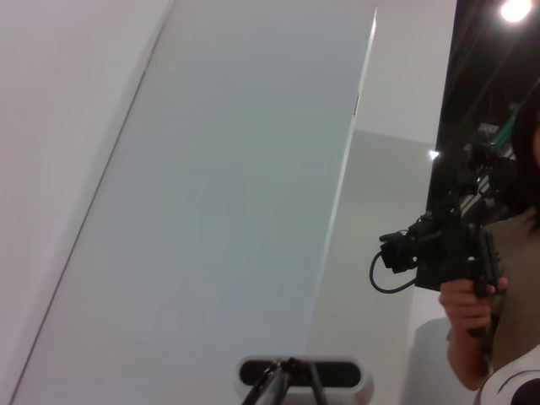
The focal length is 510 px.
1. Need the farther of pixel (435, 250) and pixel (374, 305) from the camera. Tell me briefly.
Pixel (374, 305) sits farther back.
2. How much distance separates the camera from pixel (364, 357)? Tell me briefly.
About 1.57 m from the camera.
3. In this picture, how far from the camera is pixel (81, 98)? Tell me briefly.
Somewhere near 0.74 m.
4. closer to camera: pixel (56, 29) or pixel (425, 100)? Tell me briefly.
Pretty sure it's pixel (56, 29).
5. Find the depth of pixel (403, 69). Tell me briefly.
Approximately 2.01 m.
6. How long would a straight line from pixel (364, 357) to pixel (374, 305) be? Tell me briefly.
About 0.16 m, straight-line.
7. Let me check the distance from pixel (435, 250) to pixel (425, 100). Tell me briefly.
Straight line: 1.31 m.
